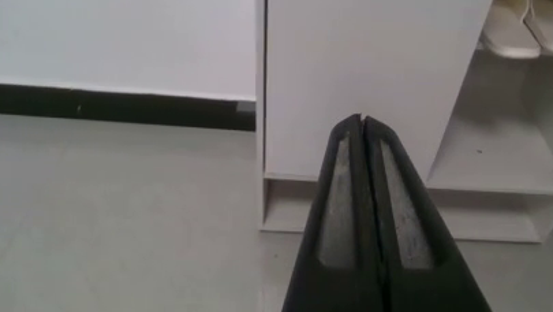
At what distance from the camera does point <432, 17> appear (m)? Tell me briefly.
It's 0.448 m away.
Which is more close to camera, point <238, 96> or point <127, 248>? Tell me briefly.
Point <127, 248> is closer.
distance from point <127, 248> to point <287, 82> (m)? Tell me briefly.
It comes to 0.390 m.
Depth of point <243, 84> from the viewer (m)? Tell me briefly.
The depth is 0.838 m.
Please report the distance between the lens and point <430, 25>. (in m) Tell me briefly.
Maybe 0.456 m.
